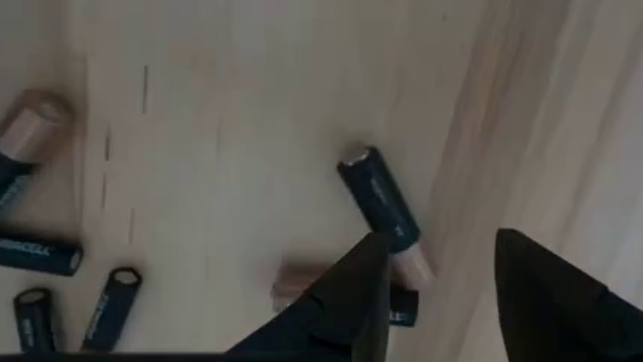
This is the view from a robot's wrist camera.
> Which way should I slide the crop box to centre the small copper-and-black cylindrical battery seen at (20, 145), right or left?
left
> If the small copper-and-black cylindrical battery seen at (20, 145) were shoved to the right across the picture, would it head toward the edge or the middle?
the middle
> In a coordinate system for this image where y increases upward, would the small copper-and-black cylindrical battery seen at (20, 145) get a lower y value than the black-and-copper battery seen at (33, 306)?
no
